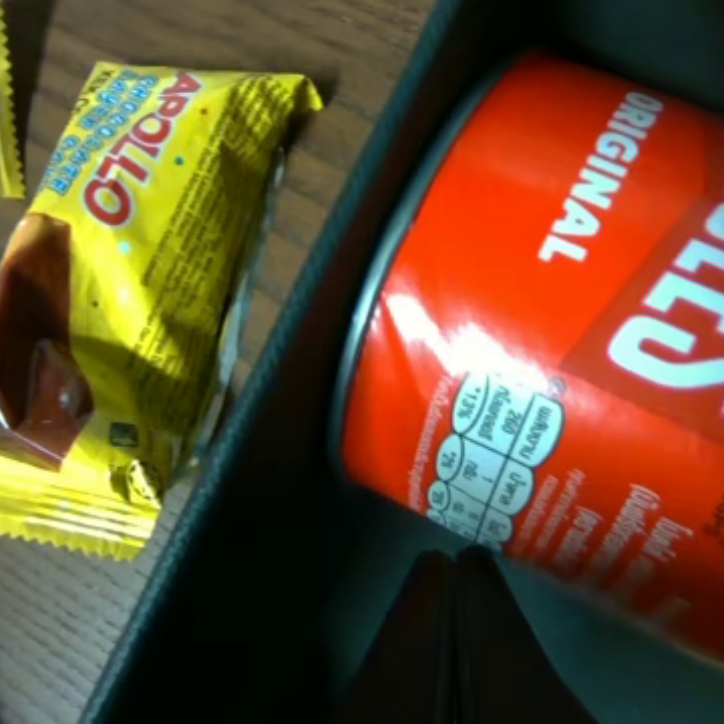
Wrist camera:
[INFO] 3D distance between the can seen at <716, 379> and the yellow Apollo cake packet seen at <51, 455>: 0.114 m
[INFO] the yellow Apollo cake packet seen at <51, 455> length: 0.101 m
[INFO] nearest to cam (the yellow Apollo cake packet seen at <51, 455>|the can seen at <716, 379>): the can
